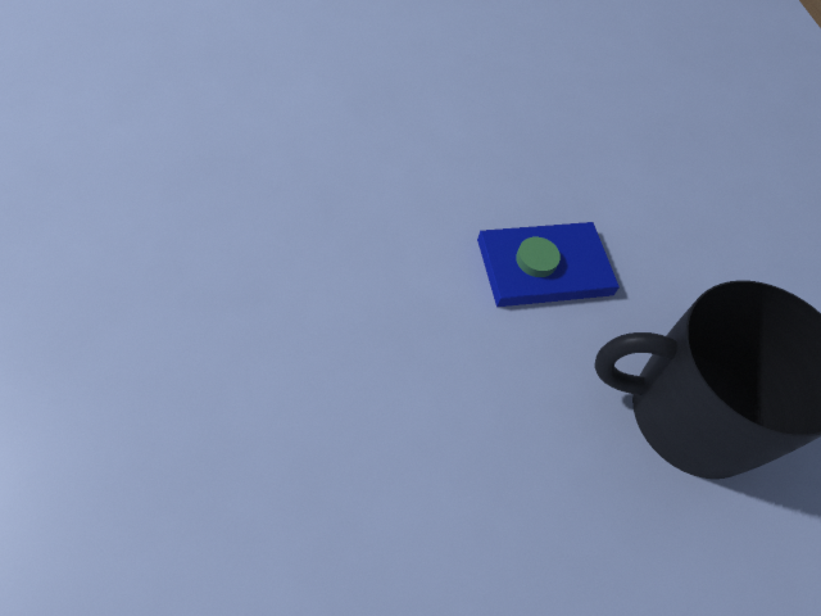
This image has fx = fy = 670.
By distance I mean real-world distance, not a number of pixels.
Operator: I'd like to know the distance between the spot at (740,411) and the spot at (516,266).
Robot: 0.149 m
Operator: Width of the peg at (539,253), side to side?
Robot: 0.025 m
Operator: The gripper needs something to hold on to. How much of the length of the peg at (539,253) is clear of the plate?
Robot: 0.007 m
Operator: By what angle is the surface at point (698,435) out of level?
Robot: 88°
